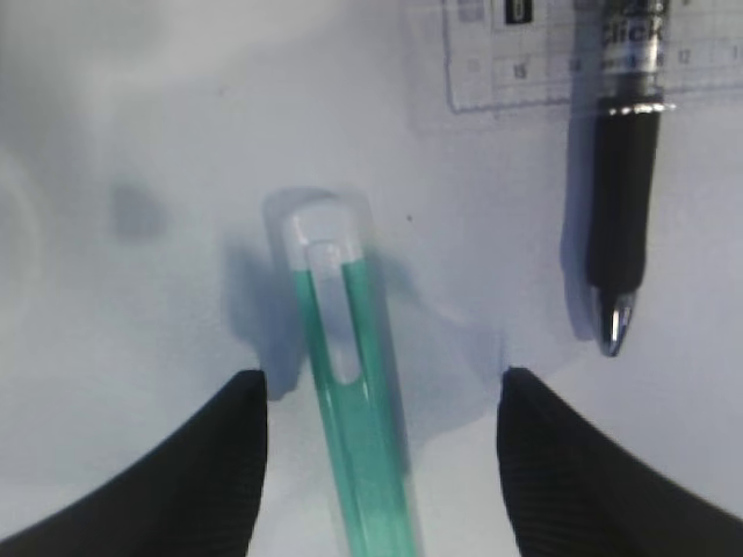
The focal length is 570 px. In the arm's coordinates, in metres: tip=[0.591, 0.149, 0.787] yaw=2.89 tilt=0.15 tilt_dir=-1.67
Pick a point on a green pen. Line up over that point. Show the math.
Green pen: at (320, 232)
Where the gripper would land: (382, 403)
Error right in the image ~ -0.014 m
Error up in the image ~ 0.037 m
Image right, in the arm's axes = (cos(yaw), sin(yaw)) = (cos(2.89), sin(2.89)) = (-0.969, 0.249)
Image up, in the arm's axes = (-sin(yaw), cos(yaw)) = (-0.249, -0.969)
Move = error right * image right + error up * image up = -0.014 * (-0.969, 0.249) + 0.037 * (-0.249, -0.969) = (0.004, -0.039) m
Goal = tip + move = (0.591, 0.149) + (0.004, -0.039) = (0.595, 0.110) m
Length of the move = sqrt(0.004**2 + (-0.039)**2) = 0.039 m
Lined up already (within 0.02 m)? 0.039 >= 0.02, so no
